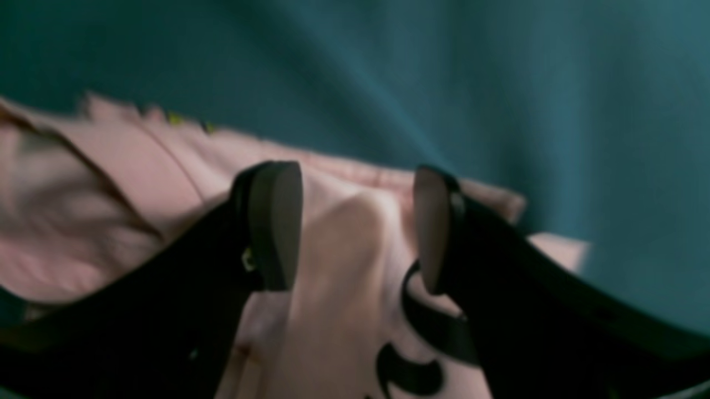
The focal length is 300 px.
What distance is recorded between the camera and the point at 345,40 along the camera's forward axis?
159mm

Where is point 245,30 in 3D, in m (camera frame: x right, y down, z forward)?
(-0.061, -0.093, 0.167)

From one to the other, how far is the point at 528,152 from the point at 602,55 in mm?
58

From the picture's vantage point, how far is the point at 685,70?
0.138m

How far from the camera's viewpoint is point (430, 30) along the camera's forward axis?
0.154 m

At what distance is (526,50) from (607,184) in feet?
0.244

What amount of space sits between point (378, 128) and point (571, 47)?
101 mm

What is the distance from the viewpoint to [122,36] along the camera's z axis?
17.5 cm

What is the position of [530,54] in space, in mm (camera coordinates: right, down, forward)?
(85, -71, 148)

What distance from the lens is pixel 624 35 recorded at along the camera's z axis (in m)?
0.143

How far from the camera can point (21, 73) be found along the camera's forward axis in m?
0.181

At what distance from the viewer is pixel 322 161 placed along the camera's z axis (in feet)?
0.511

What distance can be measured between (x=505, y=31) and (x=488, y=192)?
8.0cm

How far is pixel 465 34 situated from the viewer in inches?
6.00

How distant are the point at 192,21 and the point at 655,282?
0.888ft

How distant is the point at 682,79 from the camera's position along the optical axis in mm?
138

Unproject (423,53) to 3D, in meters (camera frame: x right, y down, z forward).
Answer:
(0.035, -0.075, 0.154)

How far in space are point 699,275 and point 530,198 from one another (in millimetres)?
81
